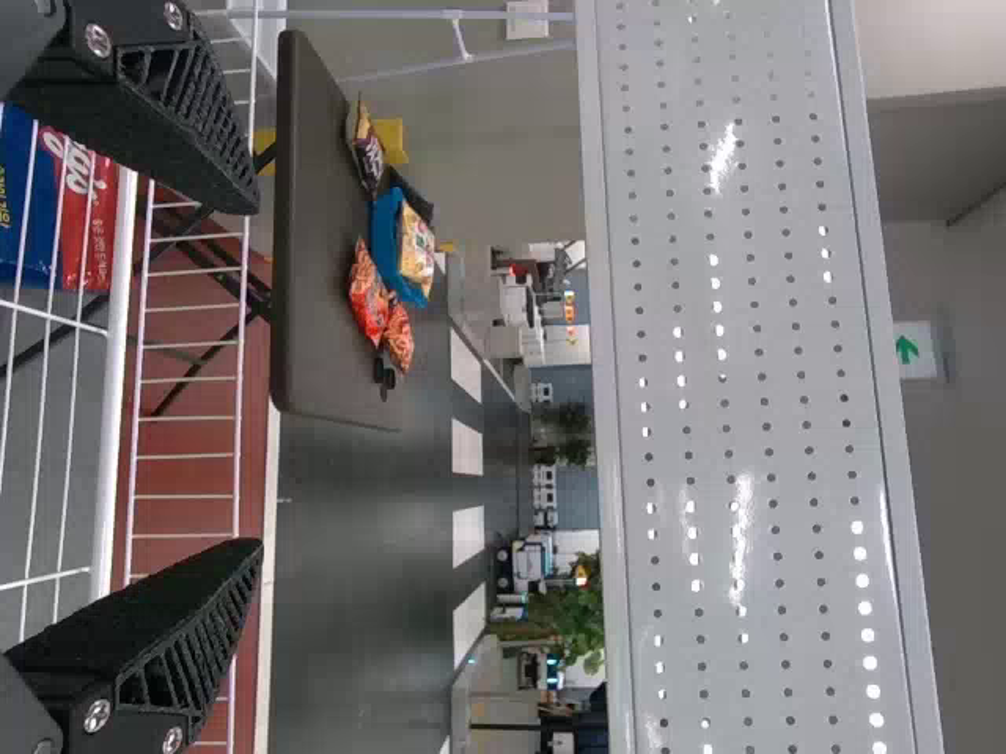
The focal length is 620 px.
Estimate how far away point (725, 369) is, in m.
0.394
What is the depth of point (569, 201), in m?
2.085
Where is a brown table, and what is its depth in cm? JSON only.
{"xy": [323, 313], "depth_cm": 126.0}
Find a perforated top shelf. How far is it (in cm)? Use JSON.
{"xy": [741, 377], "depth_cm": 39.3}
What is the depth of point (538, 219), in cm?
219.5
